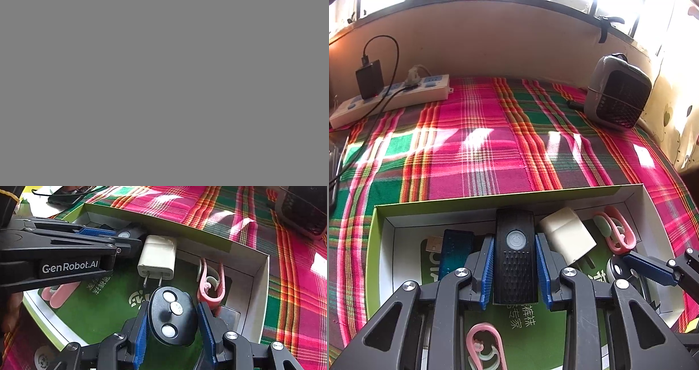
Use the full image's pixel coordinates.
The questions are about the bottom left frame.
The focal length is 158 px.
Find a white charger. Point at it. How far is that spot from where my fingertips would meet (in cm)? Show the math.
Where the fingertips would meet: pixel (174, 309), depth ≈ 12.9 cm
White charger: pixel (157, 261), depth ≈ 13.8 cm
Forward = object depth - fingertip depth = 13.8 - 12.9 = 0.9 cm
Right of the fingertips ≈ -1.4 cm
Down from the fingertips ≈ -4.1 cm
Total distance = √(forward² + right² + down²) = √(0.9² + (-1.4)² + (-4.1)²) = 4.4 cm
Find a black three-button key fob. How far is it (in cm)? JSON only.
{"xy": [172, 318], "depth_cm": 10.7}
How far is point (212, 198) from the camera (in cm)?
26.3
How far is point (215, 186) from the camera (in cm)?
30.4
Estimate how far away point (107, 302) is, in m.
0.134
